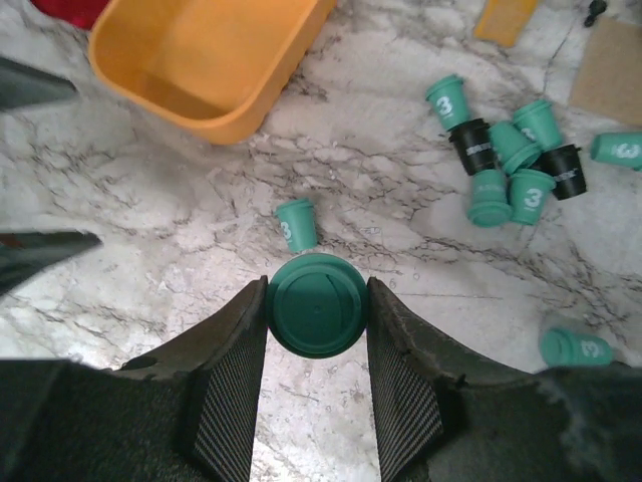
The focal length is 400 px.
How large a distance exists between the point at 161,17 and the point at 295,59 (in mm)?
147

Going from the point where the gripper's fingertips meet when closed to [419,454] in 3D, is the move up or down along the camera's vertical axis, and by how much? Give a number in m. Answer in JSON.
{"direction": "down", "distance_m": 0.019}

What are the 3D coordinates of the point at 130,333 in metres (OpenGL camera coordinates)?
(-0.172, -0.081, -0.350)

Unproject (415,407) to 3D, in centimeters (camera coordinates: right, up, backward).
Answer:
(1.6, -2.8, -6.7)

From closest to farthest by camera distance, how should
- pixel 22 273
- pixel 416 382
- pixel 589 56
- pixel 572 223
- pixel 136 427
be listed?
pixel 136 427
pixel 416 382
pixel 22 273
pixel 572 223
pixel 589 56

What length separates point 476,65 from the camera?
0.383 m

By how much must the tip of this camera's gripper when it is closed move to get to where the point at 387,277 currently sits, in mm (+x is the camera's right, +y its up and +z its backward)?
(63, -12, -200)

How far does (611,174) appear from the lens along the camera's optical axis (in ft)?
1.165

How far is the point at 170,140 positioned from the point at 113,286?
5.88 inches

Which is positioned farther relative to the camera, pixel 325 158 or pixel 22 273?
pixel 325 158

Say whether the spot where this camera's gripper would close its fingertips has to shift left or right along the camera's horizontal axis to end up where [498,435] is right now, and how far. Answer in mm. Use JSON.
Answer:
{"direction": "right", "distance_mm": 25}

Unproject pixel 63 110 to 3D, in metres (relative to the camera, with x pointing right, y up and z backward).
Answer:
(-0.265, 0.135, -0.397)

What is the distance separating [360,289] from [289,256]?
0.226 metres

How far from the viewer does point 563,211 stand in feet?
1.152

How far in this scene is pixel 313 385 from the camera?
0.334 m

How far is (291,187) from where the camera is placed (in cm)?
36.9

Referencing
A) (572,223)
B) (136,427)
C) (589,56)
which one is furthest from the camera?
(589,56)

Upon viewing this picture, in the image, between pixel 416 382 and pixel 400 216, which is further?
pixel 400 216

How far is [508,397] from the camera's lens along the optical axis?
0.042 metres

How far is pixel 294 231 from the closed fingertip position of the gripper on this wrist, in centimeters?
18.7

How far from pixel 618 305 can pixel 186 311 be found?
0.376 metres

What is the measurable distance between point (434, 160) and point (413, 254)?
0.302ft

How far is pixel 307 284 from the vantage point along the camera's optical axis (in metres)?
0.135

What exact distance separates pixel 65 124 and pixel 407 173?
34.5 cm

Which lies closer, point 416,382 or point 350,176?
point 416,382

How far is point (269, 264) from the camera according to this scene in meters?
0.356

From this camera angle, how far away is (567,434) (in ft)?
0.106
